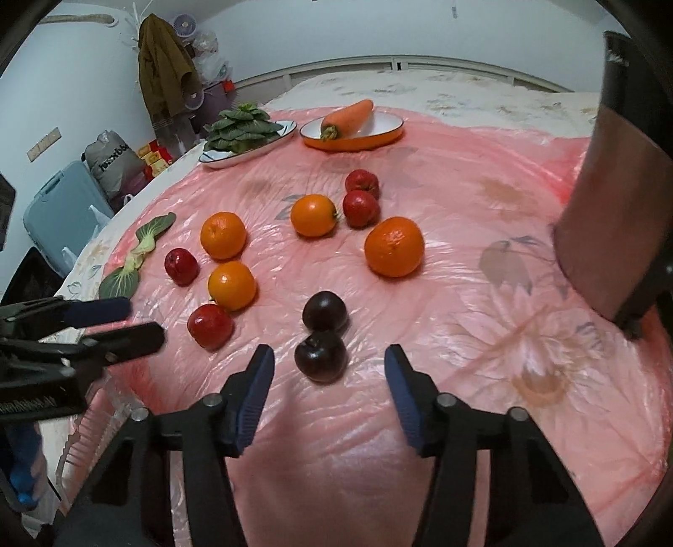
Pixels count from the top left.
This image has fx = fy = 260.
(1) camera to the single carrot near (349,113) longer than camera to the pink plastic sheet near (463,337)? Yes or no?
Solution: Yes.
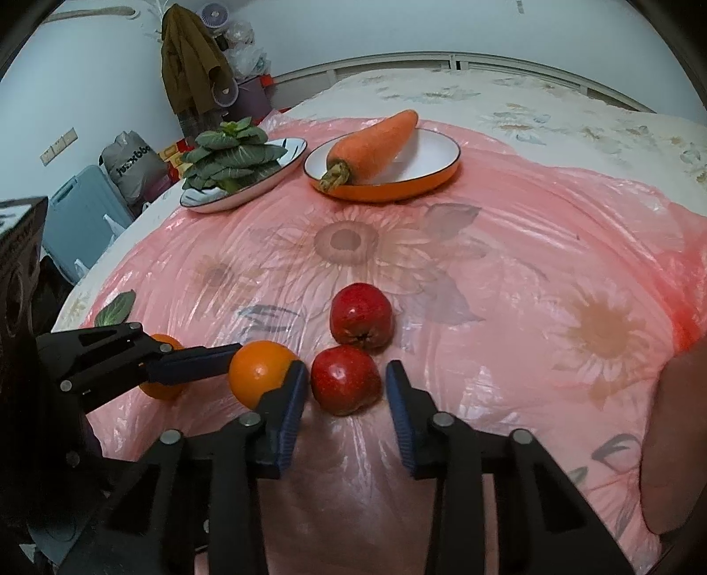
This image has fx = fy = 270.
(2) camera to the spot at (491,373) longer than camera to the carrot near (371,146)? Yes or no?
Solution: No.
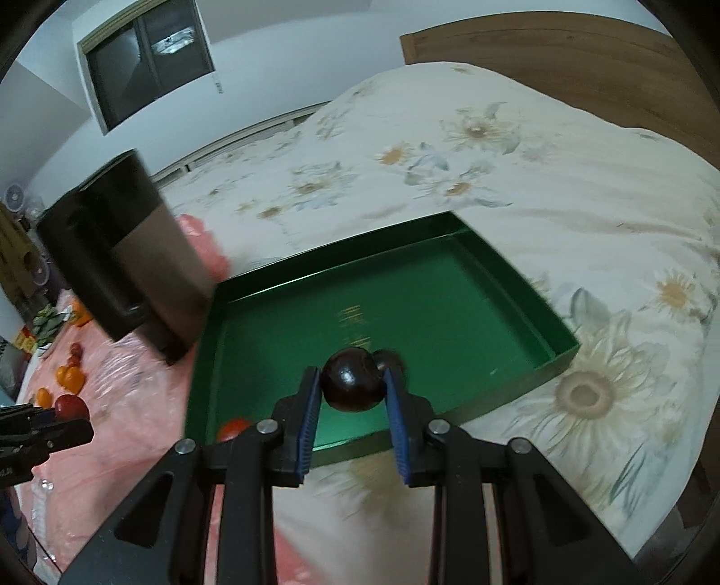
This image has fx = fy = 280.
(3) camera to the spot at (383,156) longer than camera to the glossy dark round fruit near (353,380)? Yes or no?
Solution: Yes.
